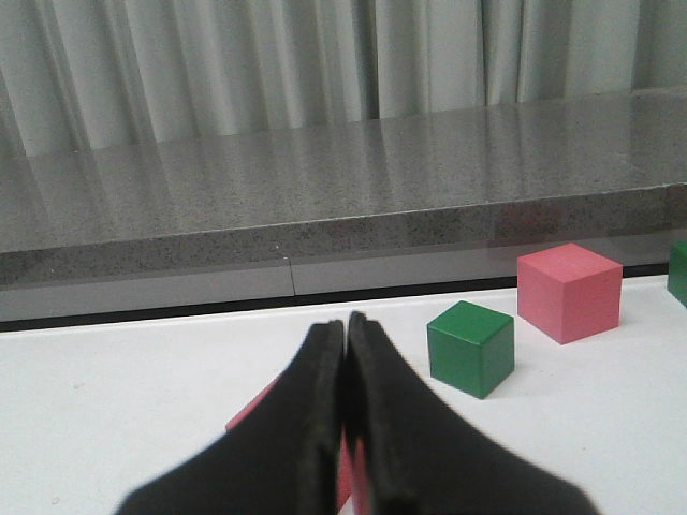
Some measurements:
What is the depth value of the spot at pixel (389, 405) (m)?
Answer: 0.082 m.
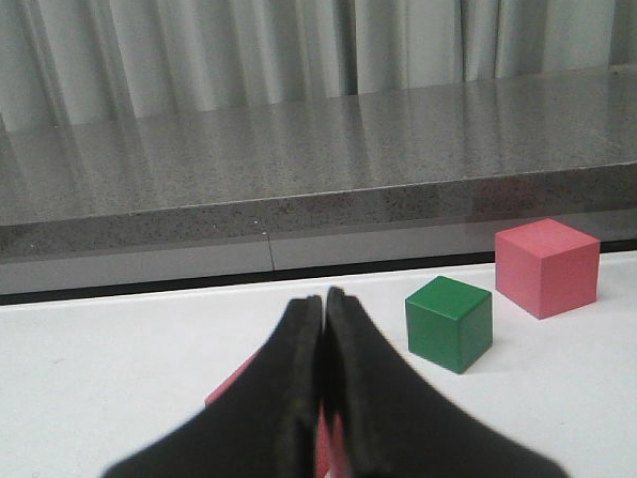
What is the depth value of the spot at pixel (552, 74) (m)?
Answer: 1.036 m.
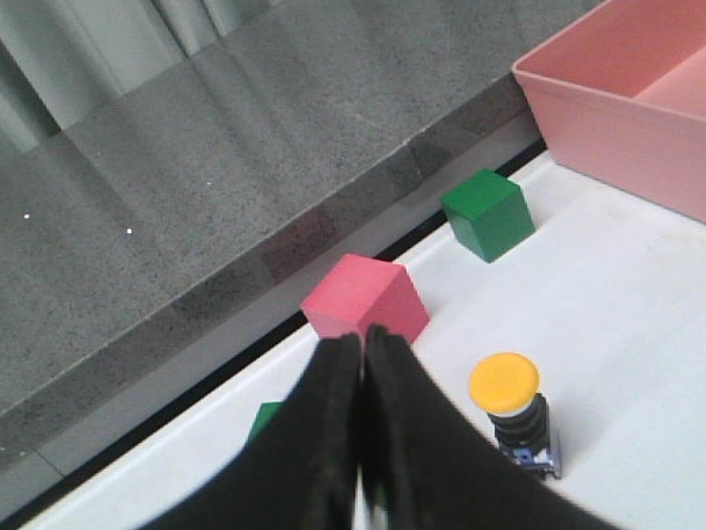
What is the depth value of the spot at pixel (553, 269) (m)?
Answer: 0.500 m.
